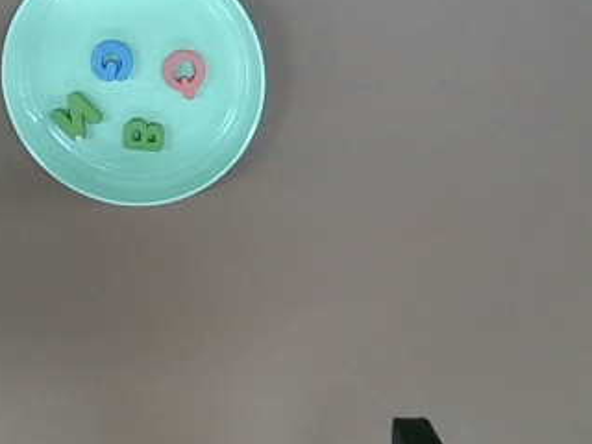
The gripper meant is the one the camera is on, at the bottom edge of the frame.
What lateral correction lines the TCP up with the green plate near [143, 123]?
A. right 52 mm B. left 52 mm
B. left 52 mm
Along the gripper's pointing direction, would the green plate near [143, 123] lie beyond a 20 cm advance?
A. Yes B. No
A. Yes
